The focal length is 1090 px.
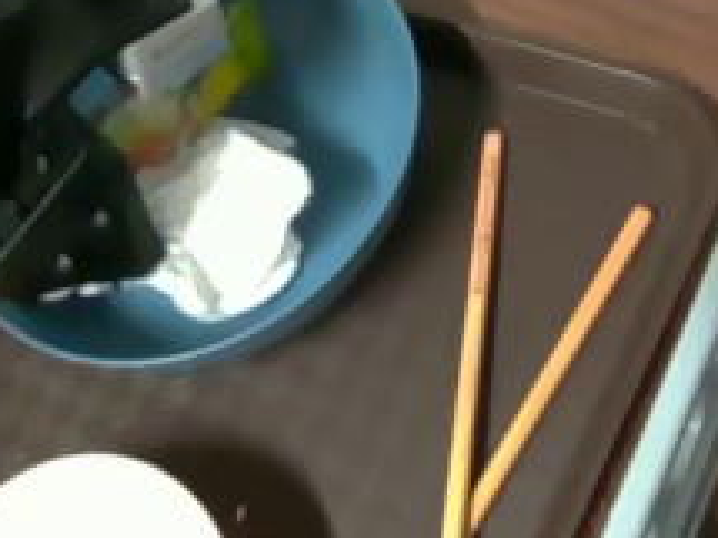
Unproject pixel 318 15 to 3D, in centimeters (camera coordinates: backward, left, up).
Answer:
(-46.8, 1.6, 10.8)

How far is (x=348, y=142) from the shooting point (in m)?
0.46

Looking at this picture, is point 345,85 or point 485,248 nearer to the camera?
point 485,248

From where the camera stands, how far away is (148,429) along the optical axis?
1.421 ft

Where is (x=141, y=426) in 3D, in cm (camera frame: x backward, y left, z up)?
(-43.5, 8.6, -6.3)

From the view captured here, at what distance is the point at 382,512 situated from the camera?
15.44 inches

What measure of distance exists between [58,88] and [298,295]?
11.7cm

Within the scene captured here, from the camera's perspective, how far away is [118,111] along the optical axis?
15.62 inches

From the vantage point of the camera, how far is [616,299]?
15.79 inches

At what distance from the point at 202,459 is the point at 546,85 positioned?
0.675 feet

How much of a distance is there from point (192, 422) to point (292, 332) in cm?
5.3

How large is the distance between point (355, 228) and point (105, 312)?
106 millimetres

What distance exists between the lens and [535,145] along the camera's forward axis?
440mm

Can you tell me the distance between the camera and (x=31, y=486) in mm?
388

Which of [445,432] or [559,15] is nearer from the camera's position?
[445,432]

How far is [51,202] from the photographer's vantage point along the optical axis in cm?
36.4

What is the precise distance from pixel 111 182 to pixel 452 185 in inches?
5.45

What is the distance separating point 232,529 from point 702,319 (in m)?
0.20

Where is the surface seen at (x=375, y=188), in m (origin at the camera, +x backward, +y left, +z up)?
(-0.430, -0.007, 0.031)

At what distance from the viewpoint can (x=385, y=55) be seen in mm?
439

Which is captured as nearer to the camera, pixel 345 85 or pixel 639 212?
pixel 639 212

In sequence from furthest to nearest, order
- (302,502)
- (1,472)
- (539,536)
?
(1,472) → (302,502) → (539,536)

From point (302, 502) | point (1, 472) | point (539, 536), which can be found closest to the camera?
point (539, 536)
